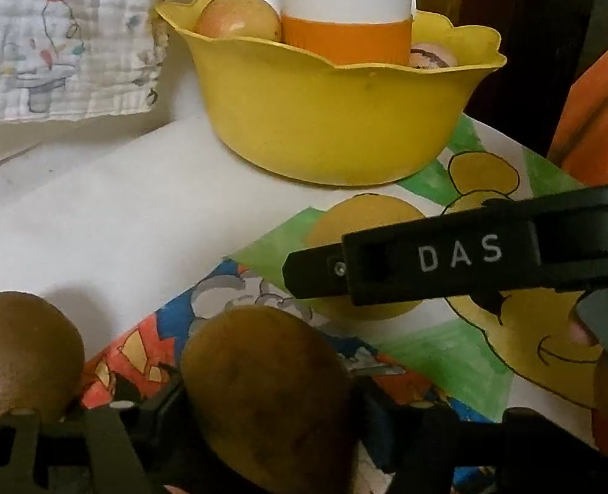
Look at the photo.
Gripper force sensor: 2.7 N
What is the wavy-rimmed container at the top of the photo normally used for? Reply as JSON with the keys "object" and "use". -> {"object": "bowl", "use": "holding food or other small items"}
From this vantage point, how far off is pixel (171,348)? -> 18.2 cm
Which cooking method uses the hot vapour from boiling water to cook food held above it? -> Steaming
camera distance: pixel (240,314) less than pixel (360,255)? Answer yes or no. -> No
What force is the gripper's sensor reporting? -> 2.7 N
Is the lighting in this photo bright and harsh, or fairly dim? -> Fairly dim
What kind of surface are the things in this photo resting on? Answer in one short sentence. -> They are on a pale surface partly covered with colourful cartoon pictures.
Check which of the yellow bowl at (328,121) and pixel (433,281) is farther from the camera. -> The yellow bowl at (328,121)
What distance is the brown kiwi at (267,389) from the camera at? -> 11.8 cm
